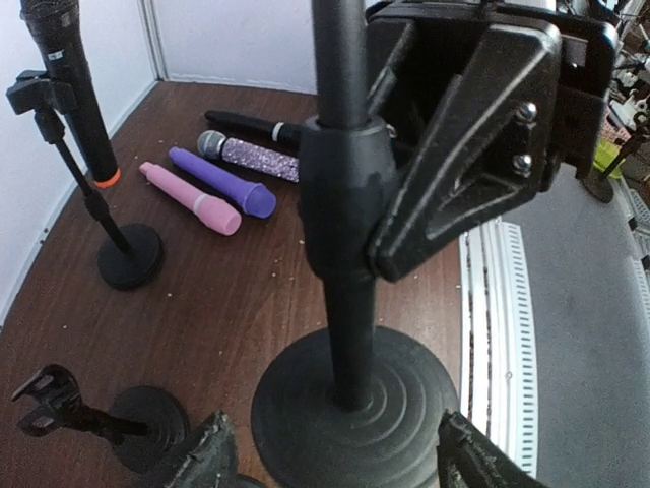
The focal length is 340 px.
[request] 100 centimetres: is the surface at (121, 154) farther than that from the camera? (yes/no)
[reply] no
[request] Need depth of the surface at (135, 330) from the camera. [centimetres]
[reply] 40.3 centimetres
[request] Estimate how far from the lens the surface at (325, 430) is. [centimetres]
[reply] 14.7 centimetres
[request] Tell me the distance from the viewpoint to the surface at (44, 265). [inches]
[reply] 16.9 inches
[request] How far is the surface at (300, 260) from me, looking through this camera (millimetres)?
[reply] 486 millimetres
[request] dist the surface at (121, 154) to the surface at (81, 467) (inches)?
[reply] 21.6 inches
